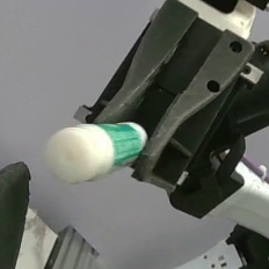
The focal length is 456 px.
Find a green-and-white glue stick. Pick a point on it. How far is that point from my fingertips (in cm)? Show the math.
Where the fingertips would meet: at (152, 174), depth ≈ 14.9 cm
Green-and-white glue stick: at (97, 151), depth ≈ 14.3 cm
Forward = object depth - fingertip depth = 14.3 - 14.9 = -0.6 cm
Right of the fingertips ≈ -1.7 cm
Down from the fingertips ≈ -0.8 cm
Straight-line distance = √(forward² + right² + down²) = √((-0.6)² + (-1.7)² + (-0.8)²) = 2.0 cm
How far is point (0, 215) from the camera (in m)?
0.122
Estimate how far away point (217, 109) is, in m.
0.273
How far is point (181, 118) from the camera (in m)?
0.230
